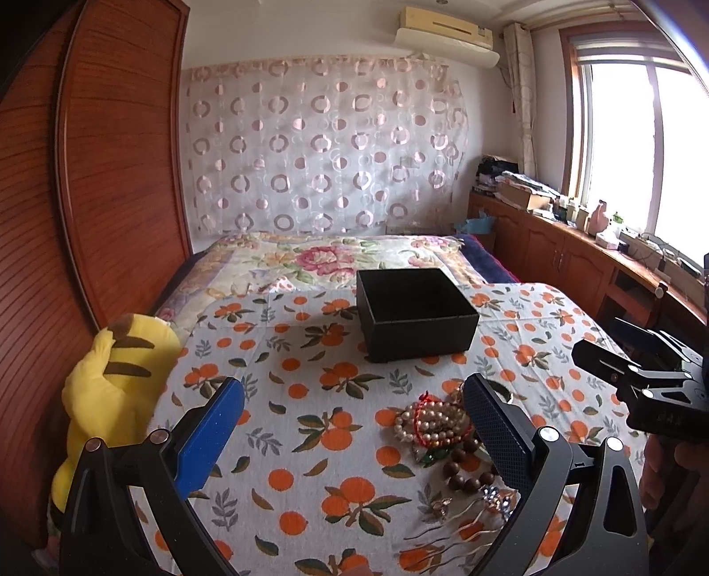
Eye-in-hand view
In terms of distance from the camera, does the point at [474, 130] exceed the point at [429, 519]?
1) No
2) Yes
2)
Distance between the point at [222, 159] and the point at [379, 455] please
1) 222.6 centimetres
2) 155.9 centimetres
1)
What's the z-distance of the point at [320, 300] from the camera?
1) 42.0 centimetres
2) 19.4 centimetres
1)
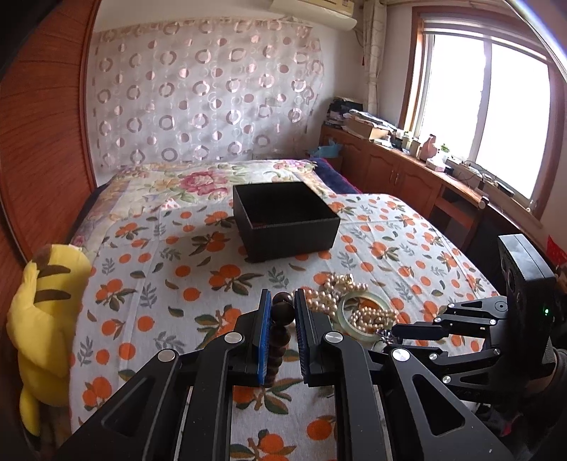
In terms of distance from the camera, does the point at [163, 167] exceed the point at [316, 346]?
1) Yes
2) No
1)
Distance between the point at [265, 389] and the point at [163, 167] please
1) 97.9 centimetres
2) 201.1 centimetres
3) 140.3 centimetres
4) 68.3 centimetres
3)
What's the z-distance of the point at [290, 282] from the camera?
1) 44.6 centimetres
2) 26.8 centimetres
2)
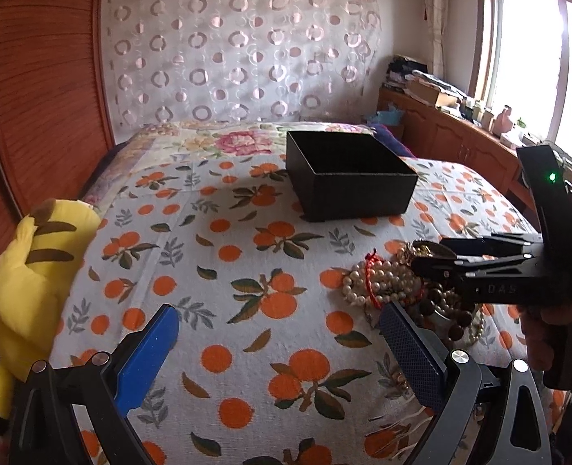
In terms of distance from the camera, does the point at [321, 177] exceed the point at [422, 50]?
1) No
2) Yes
1)
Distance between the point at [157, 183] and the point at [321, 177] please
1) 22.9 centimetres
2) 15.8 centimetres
1)
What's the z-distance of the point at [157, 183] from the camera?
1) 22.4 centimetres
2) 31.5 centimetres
2)
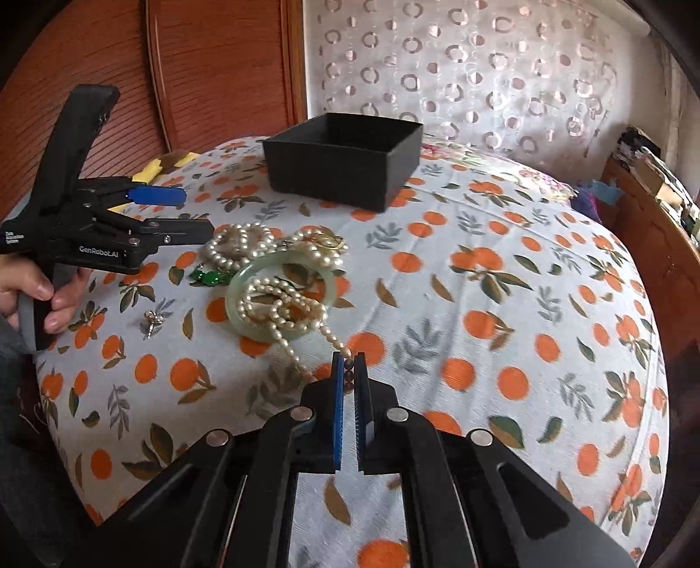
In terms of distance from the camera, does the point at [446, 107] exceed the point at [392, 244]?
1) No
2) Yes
2)
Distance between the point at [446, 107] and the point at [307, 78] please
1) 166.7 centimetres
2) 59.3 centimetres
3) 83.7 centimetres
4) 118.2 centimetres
4)
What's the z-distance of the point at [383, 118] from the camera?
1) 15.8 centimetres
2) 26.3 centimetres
2)
